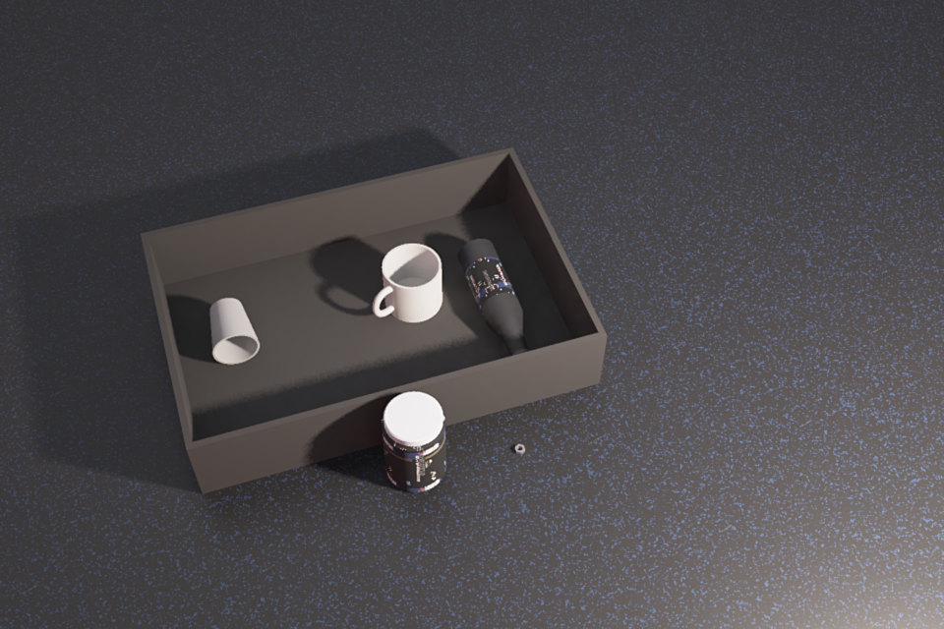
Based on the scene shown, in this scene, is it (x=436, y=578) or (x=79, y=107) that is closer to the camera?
(x=436, y=578)

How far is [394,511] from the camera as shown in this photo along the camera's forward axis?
1606 mm

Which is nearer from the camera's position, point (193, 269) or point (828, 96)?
point (193, 269)

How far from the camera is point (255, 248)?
184.7 cm

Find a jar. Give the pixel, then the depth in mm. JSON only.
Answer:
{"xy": [414, 441], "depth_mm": 1517}

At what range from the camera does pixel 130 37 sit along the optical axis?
221.8 cm

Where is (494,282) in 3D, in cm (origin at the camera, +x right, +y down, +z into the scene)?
(3.4, -4.9, 177.5)

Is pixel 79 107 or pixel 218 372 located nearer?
pixel 218 372

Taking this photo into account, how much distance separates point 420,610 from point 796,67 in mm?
1278

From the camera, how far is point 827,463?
1.658m

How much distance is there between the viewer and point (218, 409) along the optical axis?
1702 mm

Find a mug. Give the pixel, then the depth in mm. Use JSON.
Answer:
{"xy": [410, 273], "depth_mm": 1844}

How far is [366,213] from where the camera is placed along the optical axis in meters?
1.869

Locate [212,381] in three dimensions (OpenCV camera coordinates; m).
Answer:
(-0.388, 0.101, 1.732)

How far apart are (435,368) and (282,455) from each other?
27.6 cm

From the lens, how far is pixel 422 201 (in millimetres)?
1891

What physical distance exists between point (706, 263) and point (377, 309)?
1.793ft

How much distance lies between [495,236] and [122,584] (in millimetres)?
795

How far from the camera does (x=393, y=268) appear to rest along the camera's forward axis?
1814 millimetres
